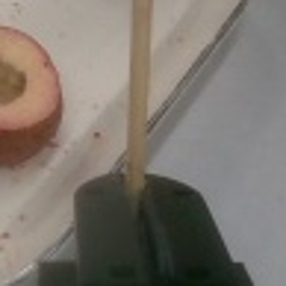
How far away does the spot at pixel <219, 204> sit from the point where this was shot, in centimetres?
17.1 cm
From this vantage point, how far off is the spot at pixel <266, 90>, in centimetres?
19.8 cm
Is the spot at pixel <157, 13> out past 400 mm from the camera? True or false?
false
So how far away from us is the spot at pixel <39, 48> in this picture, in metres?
0.146 m
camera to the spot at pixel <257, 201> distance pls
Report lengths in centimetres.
17.7 cm
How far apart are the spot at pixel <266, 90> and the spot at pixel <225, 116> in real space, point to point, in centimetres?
2.0 cm
